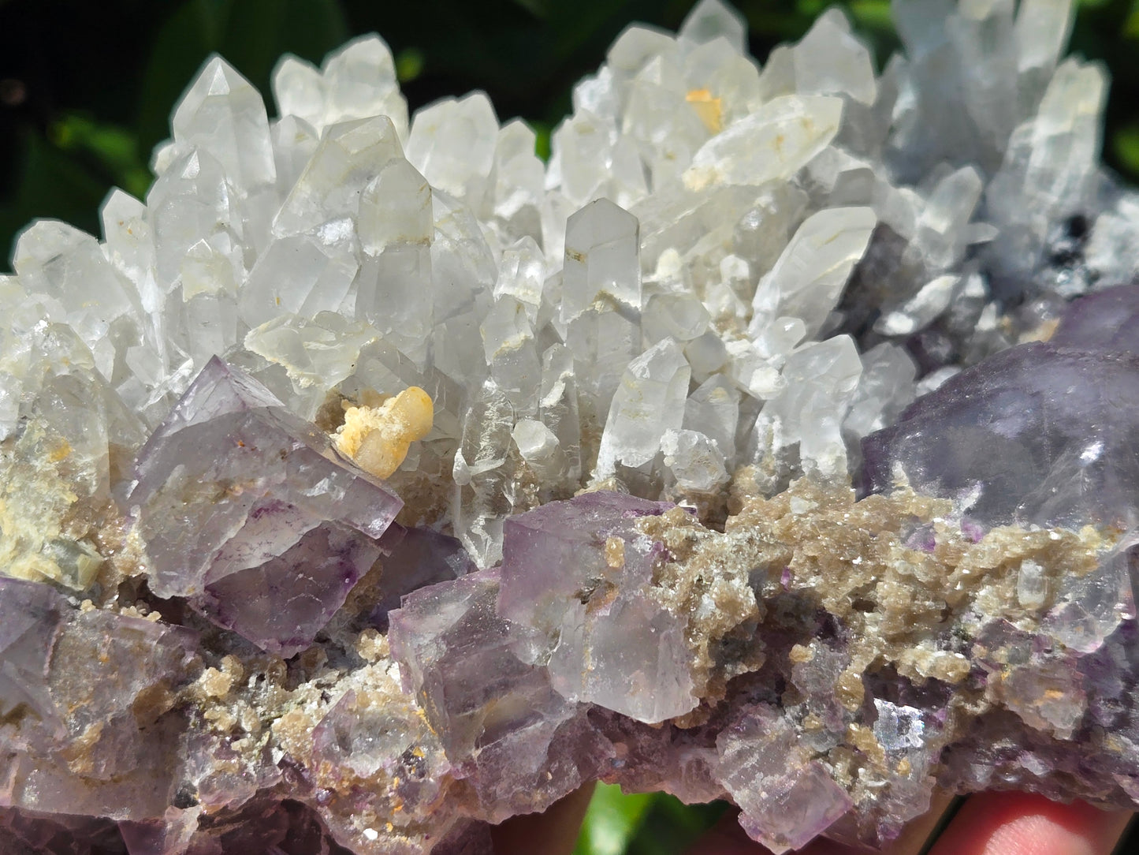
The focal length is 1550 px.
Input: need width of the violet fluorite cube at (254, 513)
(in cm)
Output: 2.3 centimeters wide.
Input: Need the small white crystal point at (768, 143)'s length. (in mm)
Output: Somewhere around 19 millimeters.
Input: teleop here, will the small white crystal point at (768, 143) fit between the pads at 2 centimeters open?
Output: yes
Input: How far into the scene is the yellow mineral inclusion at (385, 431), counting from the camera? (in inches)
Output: Approximately 5.7 inches.
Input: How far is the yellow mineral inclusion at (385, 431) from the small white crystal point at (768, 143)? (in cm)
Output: Around 5.4 centimeters.
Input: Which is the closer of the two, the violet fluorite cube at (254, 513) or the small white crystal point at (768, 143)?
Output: That would be the violet fluorite cube.
